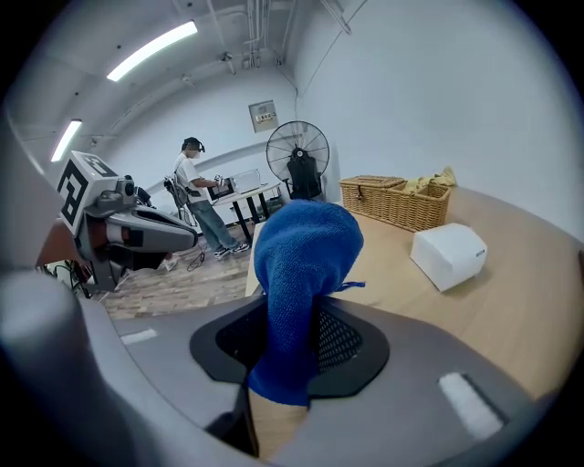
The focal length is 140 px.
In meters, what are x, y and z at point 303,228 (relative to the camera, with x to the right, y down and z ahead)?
(0.008, -0.001, 0.105)

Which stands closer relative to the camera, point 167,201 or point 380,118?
point 380,118

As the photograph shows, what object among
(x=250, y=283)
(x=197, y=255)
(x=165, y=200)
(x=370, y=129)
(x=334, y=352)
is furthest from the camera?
(x=165, y=200)

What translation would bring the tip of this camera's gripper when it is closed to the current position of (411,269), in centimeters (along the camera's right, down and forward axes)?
(20.5, 1.4, 7.6)

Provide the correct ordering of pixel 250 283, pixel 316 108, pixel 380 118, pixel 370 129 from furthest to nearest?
pixel 316 108
pixel 370 129
pixel 380 118
pixel 250 283

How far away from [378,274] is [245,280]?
1389 millimetres

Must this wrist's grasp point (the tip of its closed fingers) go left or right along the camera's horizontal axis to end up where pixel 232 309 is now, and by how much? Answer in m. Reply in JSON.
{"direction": "left", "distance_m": 0.030}

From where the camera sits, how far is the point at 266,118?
213.3 centimetres

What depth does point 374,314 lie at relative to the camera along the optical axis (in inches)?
2.59

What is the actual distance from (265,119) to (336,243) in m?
2.95

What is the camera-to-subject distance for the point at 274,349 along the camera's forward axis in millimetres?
79

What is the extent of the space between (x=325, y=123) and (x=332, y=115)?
24.3 cm

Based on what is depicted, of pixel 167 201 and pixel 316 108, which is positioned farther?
pixel 167 201

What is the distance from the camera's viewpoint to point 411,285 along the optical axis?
0.16m

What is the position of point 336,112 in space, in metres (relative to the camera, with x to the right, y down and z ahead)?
(0.493, -1.337, 1.255)

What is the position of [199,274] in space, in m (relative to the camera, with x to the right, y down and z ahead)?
(-1.250, 0.596, 1.586)

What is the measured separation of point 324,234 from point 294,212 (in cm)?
3.1

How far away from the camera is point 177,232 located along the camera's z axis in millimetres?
131

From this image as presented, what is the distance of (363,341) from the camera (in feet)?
0.15

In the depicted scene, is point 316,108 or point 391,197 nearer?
point 391,197

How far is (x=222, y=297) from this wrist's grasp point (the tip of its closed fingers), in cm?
141.5

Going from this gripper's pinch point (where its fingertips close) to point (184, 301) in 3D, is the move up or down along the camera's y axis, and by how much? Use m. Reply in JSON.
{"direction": "down", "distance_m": 0.741}

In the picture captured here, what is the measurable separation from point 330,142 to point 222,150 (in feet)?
6.42

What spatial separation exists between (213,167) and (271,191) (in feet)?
4.16

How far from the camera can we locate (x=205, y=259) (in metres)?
1.88

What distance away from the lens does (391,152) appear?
0.83 meters

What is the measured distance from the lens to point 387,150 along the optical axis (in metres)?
0.85
